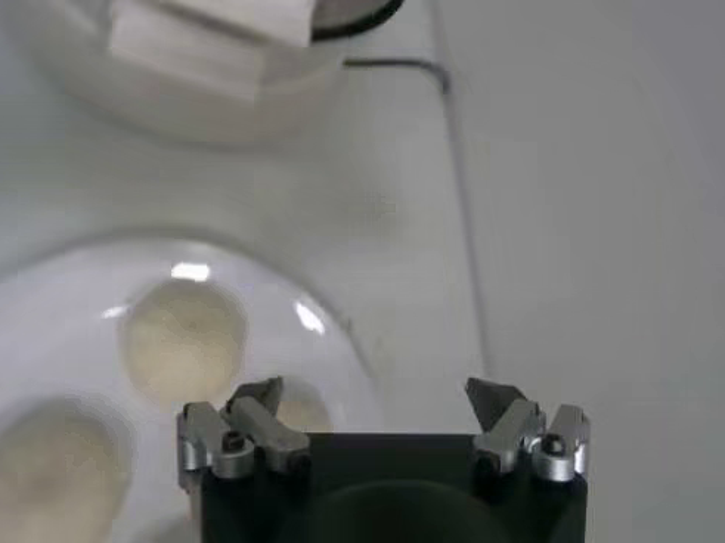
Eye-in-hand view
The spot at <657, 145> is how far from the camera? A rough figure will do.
Approx. 38 cm.
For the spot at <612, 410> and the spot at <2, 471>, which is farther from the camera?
The spot at <612, 410>.
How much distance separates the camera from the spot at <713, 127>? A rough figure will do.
Approx. 36 cm.
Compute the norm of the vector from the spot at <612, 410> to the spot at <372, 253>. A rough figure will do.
Approx. 24 cm.
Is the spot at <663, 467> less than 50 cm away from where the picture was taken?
Yes.
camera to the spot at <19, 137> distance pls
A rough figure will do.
Approx. 33 cm.
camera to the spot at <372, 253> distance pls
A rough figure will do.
Approx. 43 cm.
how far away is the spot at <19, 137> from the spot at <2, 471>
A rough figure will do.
Approx. 21 cm.
